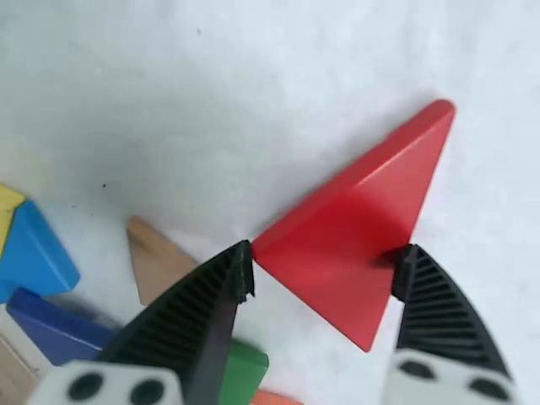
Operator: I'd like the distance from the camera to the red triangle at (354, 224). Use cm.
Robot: approx. 11.1 cm
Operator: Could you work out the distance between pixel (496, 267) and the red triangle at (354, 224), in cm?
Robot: approx. 5.3 cm
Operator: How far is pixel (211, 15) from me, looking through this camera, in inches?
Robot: approx. 3.7 in
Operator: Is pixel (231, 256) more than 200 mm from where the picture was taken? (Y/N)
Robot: N
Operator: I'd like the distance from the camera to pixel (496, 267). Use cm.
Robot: approx. 12.4 cm
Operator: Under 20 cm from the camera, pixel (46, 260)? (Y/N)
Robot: Y
